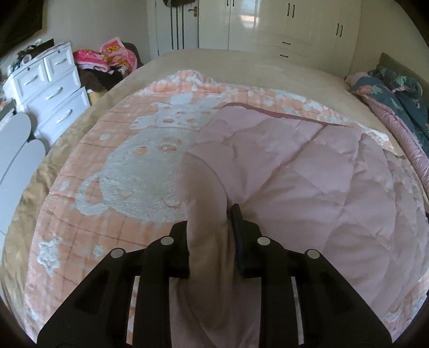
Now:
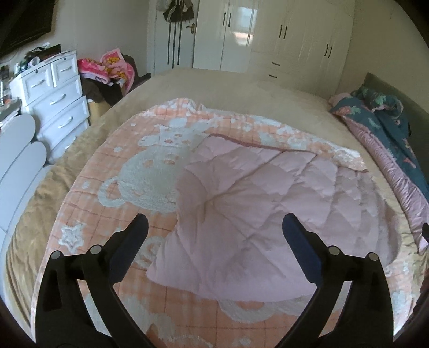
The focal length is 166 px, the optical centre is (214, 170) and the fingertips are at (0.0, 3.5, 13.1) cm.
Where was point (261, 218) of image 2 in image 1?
[321, 240]
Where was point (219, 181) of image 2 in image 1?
[245, 173]
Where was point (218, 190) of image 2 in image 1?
[246, 191]
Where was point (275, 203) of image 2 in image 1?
[339, 207]
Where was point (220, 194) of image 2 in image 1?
[250, 198]
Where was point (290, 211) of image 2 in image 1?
[357, 221]
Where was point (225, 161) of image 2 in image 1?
[252, 138]
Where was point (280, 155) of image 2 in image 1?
[324, 131]
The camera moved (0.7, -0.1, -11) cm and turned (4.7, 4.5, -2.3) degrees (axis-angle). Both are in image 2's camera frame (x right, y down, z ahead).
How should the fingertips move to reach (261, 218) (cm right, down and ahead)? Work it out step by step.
In image 1: (321, 240)
Lens distortion: too large to triangulate
Estimated depth: about 19.8 cm
Right of the camera: about 5.9 cm
Down from the camera: about 6.1 cm
Offset = (right, down, depth) - fingertips = (5.9, 6.1, 19.8) - (0.0, 3.5, 13.1) = (5.9, 2.6, 6.7) cm
Between the fingers? no
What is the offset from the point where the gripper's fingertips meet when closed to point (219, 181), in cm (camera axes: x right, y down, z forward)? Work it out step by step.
In image 1: (245, 173)
Lens distortion: small
Without the rotation = (245, 173) rotated by (-4.7, -4.5, 2.3) degrees = (231, 188)
Shift in x = 231 - 219 = 12 px
Pixels from centre = 231 - 214 = 17 px
Depth = (focal length * move right - pixels from centre * move ahead) / shift = (166 * 0.7 - 17 * (-11)) / 12 = (116.2 - (-187)) / 12 = 303.2 / 12 = 25.3 cm
Right of the camera = (x - centre x) * depth / focal length = (219 - 214) * 25.3 / 166 = 0.8 cm
Down from the camera = (y - centre y) * depth / focal length = (181 - 170) * 25.3 / 166 = 1.7 cm
Offset = (right, down, depth) - fingertips = (0.8, 1.7, 25.3) - (0.0, 3.5, 13.1) = (0.8, -1.8, 12.2) cm
Between the fingers? no
